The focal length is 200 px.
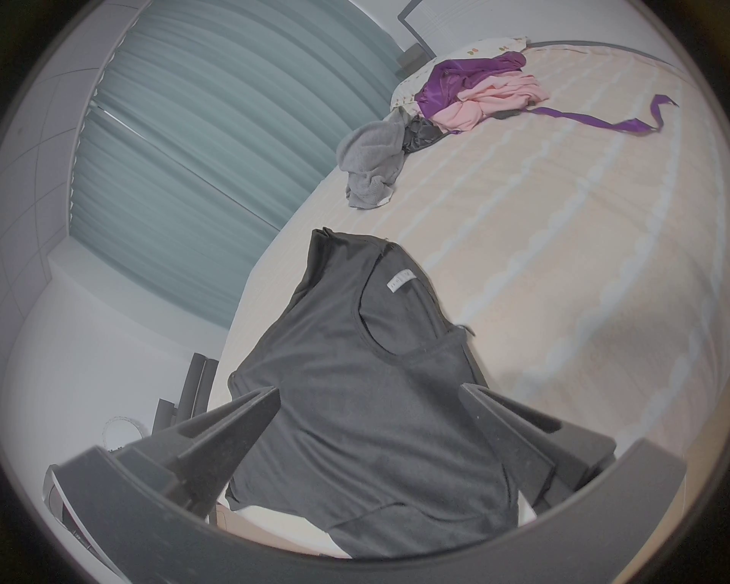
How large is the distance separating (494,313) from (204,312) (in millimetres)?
2854

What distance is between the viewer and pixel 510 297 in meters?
0.138

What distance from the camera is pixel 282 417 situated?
0.259 m

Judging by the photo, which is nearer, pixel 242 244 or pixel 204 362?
pixel 242 244

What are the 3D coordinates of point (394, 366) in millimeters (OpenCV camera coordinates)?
(29, 72, 182)

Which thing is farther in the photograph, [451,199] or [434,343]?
[451,199]

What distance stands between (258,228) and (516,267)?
6.091 ft

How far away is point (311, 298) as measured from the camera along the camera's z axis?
36.7 cm

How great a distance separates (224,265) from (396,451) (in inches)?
86.18

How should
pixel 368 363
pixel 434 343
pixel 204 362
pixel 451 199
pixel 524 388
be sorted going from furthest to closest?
1. pixel 204 362
2. pixel 451 199
3. pixel 368 363
4. pixel 434 343
5. pixel 524 388

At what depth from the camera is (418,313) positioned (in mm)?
190

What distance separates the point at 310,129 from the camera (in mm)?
1139

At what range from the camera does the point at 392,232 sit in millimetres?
298

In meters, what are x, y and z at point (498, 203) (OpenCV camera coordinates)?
(0.150, -0.099, 0.182)

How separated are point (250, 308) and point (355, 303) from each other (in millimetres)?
709

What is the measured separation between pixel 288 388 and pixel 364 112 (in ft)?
5.547

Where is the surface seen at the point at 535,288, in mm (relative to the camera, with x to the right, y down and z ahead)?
(135, -3, 125)

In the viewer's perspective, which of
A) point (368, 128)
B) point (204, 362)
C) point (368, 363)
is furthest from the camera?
point (204, 362)

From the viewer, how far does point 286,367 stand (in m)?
0.319

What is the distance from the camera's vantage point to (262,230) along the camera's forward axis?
158.5 cm

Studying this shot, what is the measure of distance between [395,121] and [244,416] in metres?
0.610

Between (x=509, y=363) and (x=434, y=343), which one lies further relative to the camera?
(x=434, y=343)

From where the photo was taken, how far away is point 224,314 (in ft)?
7.049
